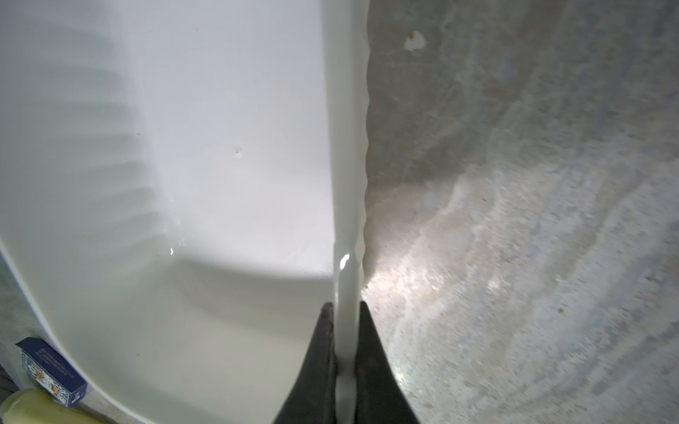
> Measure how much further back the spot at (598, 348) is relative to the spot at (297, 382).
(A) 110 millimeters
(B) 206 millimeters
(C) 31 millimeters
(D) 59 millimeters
D
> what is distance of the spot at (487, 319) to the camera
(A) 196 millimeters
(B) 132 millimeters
B
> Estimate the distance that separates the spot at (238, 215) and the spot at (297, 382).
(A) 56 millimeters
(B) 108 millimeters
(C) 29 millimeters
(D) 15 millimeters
B
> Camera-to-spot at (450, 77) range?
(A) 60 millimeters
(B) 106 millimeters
B
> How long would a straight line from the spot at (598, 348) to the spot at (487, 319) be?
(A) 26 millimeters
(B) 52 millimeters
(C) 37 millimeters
B
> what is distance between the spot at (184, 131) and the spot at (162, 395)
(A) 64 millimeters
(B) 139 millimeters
B
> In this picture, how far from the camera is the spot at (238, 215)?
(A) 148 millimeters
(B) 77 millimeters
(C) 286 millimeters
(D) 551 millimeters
A
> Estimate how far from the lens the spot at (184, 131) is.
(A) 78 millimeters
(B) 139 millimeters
B
